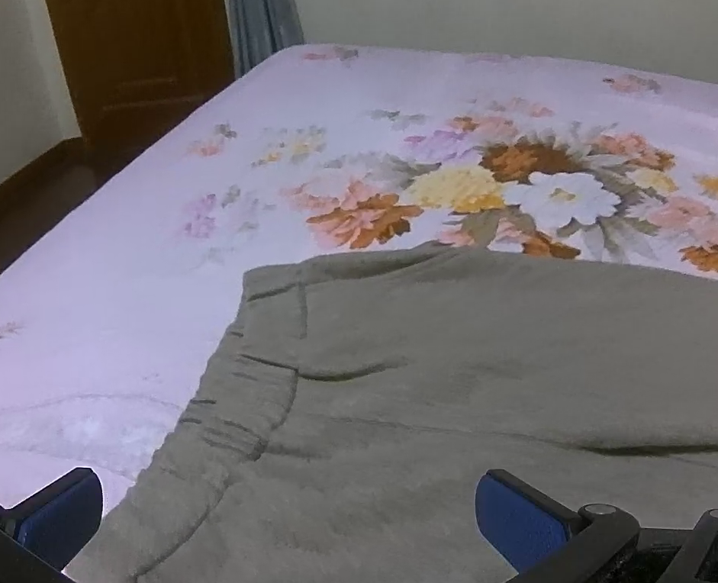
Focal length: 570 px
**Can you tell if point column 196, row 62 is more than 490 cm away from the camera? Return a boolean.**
False

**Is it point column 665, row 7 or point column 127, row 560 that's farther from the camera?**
point column 665, row 7

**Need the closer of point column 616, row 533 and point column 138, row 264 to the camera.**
point column 616, row 533

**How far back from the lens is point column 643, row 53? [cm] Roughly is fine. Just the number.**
164

